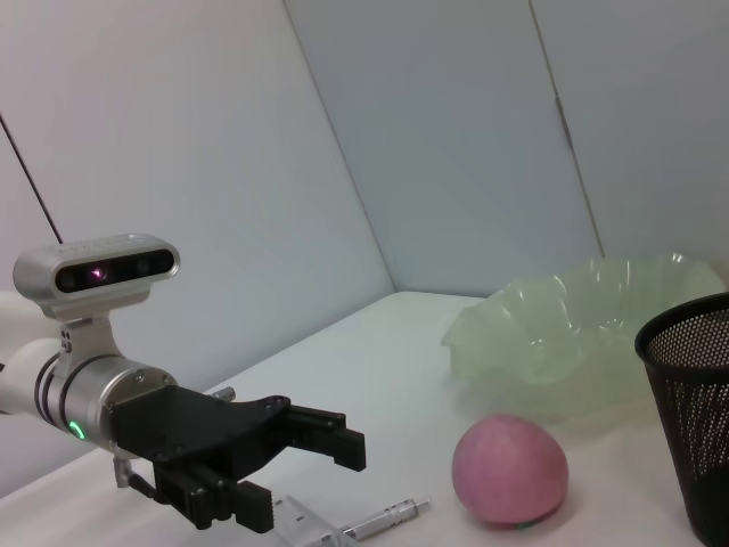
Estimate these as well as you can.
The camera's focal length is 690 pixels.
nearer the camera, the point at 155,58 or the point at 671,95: point at 671,95
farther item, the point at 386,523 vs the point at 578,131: point at 578,131
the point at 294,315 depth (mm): 940
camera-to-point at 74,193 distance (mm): 802
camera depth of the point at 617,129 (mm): 575
